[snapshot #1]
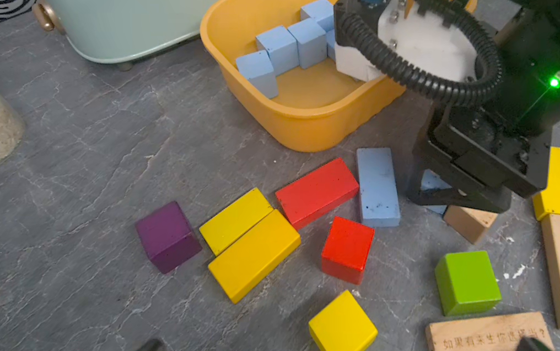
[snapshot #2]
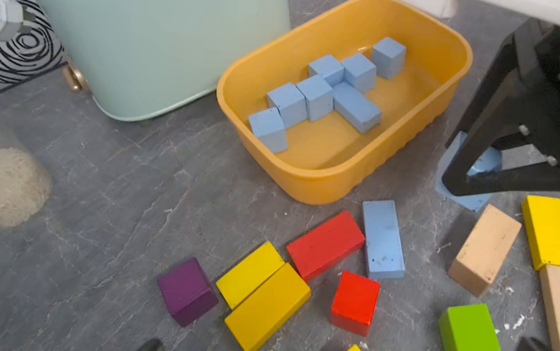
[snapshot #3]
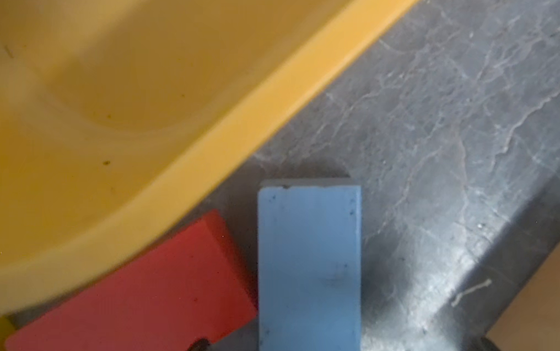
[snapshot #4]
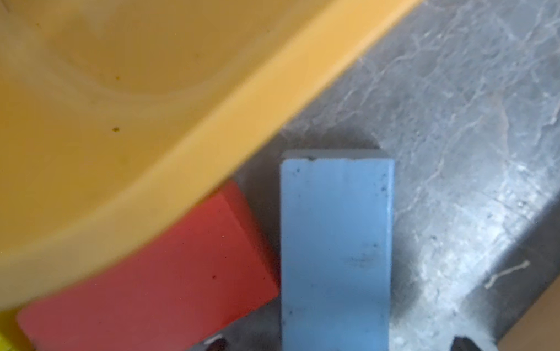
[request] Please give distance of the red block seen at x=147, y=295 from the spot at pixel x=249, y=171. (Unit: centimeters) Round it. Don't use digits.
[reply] four centimetres
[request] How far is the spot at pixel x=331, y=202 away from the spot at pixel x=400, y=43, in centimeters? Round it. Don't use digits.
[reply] five centimetres
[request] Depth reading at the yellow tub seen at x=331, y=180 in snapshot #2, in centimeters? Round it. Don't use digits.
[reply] twenty-nine centimetres
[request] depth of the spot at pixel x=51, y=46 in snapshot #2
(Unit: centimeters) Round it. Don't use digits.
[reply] fifty-two centimetres
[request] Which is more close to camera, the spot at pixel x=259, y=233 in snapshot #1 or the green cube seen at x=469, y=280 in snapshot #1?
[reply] the green cube seen at x=469, y=280 in snapshot #1
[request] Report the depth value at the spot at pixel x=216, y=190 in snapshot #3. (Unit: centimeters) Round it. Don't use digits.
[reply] twelve centimetres
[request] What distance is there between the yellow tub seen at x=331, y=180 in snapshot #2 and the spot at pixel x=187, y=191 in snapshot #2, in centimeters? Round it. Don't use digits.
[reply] fifteen centimetres
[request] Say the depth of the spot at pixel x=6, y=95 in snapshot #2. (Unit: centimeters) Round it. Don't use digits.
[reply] forty-eight centimetres
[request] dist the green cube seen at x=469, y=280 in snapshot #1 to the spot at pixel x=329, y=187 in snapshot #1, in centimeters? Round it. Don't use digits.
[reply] eleven centimetres
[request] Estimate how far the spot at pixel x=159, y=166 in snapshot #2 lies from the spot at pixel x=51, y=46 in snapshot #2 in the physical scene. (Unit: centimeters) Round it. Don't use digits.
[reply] twenty-six centimetres
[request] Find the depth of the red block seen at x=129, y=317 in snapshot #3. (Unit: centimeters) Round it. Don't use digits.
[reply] eleven centimetres
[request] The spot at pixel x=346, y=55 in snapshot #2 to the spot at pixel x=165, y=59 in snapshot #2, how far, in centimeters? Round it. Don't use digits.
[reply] twenty-one centimetres
